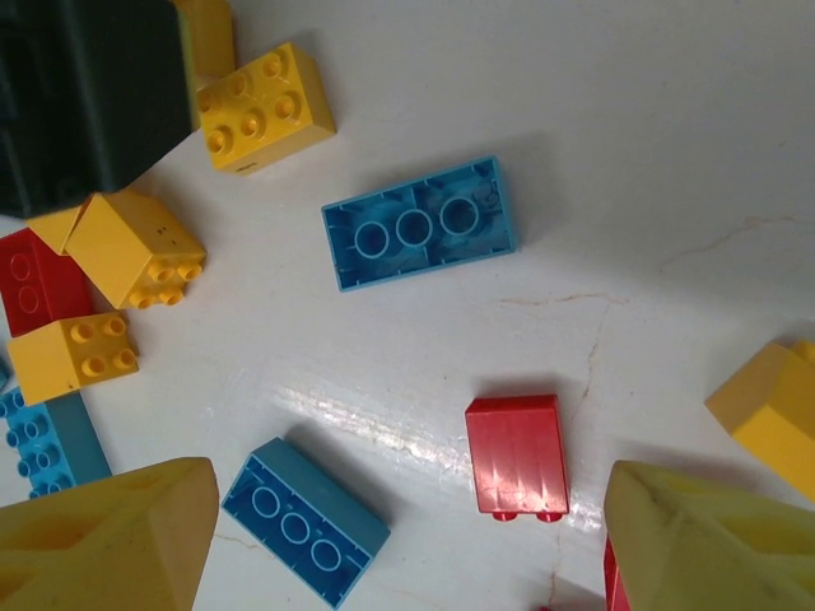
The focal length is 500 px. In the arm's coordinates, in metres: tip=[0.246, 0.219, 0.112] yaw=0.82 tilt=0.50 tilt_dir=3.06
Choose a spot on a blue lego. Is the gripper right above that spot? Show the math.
Blue lego: pixel (306, 519)
Going straight down, the gripper lands at: (495, 374)
Offset right in the picture ≈ -0.070 m
Offset up in the picture ≈ -0.060 m
Picture right, in the arm's axes = (cos(yaw), sin(yaw)) = (cos(0.82), sin(0.82)) = (0.682, 0.731)
Picture up, in the arm's axes = (-sin(yaw), cos(yaw)) = (-0.731, 0.682)
Move = offset right · picture right + offset up · picture up = -0.070 · (0.682, 0.731) + (-0.060) · (-0.731, 0.682) = (-0.004, -0.092) m
New position = tip + move = (0.246, 0.219) + (-0.004, -0.092) = (0.242, 0.127) m
Length of the move = √((-0.004)² + (-0.092)²) = 0.092 m
Lined up (within 0.02 m)? 0.092 ≥ 0.02, so no
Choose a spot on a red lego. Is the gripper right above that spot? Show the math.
Red lego: pixel (515, 457)
Going straight down, the gripper lands at: (495, 374)
Offset right in the picture ≈ 0.010 m
Offset up in the picture ≈ -0.027 m
Picture right, in the arm's axes = (cos(yaw), sin(yaw)) = (cos(0.82), sin(0.82)) = (0.682, 0.731)
Picture up, in the arm's axes = (-sin(yaw), cos(yaw)) = (-0.731, 0.682)
Move = offset right · picture right + offset up · picture up = 0.010 · (0.682, 0.731) + (-0.027) · (-0.731, 0.682) = (0.027, -0.011) m
New position = tip + move = (0.246, 0.219) + (0.027, -0.011) = (0.273, 0.208) m
Length of the move = √(0.027² + (-0.011)²) = 0.029 m
Lined up (within 0.02 m)? 0.029 ≥ 0.02, so no
